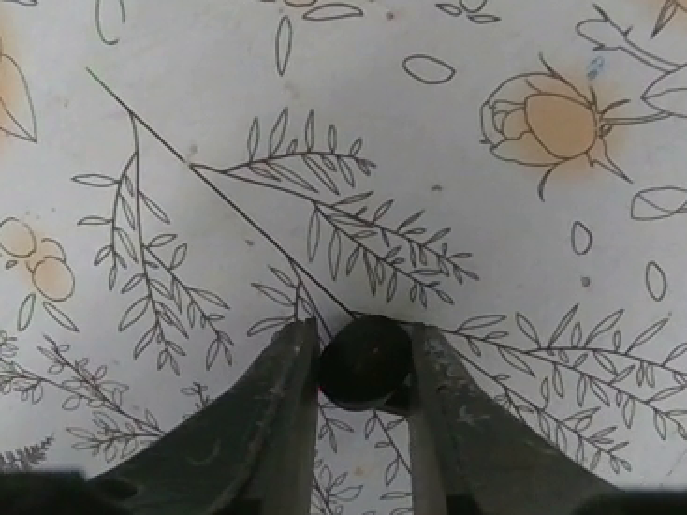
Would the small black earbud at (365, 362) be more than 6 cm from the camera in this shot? Yes.
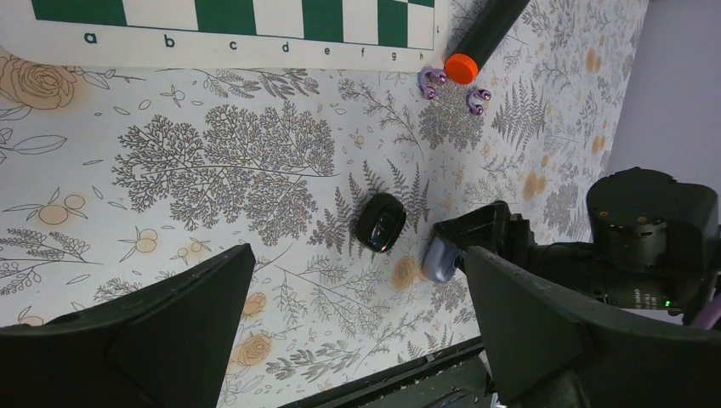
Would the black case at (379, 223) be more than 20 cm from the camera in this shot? Yes.
